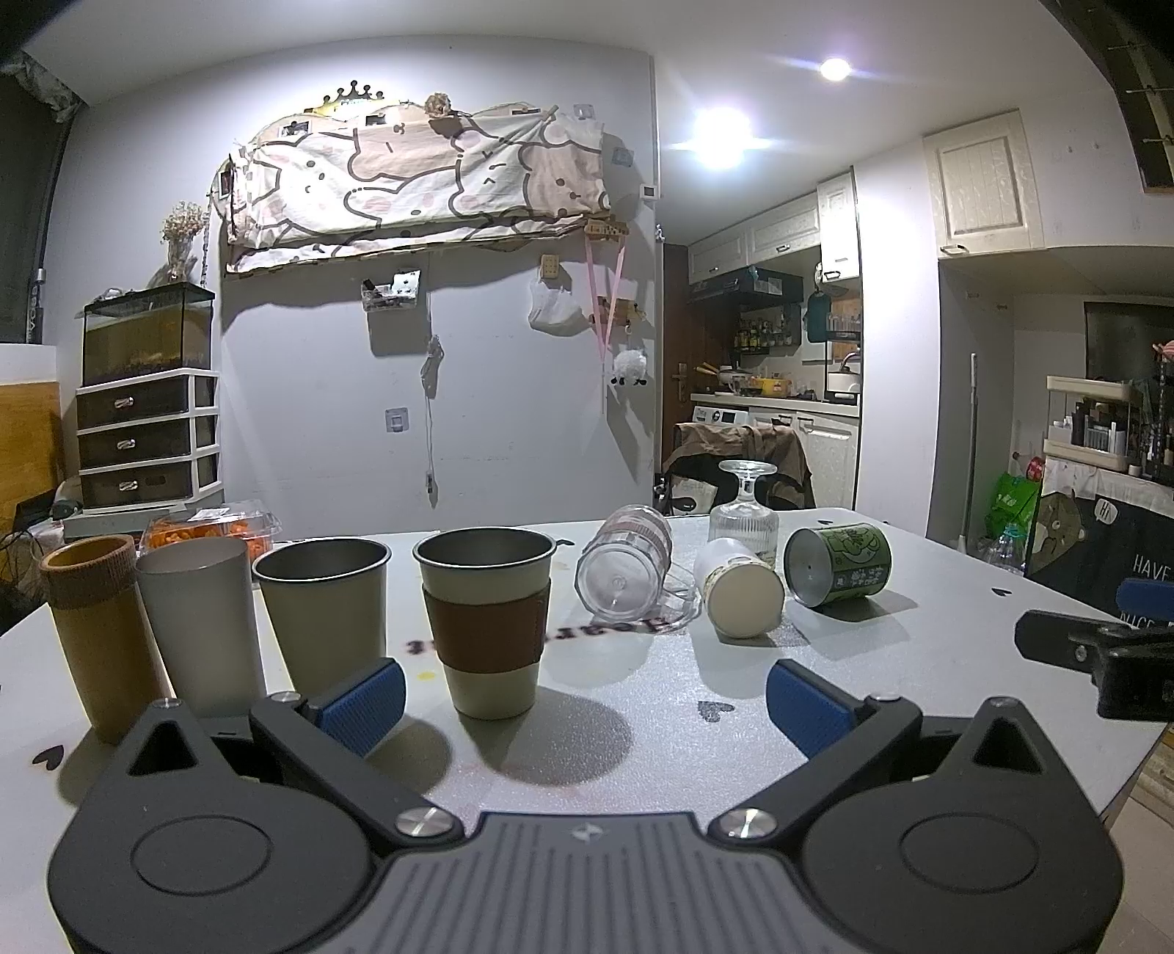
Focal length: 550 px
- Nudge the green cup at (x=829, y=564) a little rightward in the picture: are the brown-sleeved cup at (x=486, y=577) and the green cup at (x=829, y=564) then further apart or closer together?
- Further apart.
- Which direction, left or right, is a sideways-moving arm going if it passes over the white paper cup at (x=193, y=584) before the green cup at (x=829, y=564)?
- Right.
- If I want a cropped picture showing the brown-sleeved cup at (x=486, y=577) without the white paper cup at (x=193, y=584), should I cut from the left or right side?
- Left.
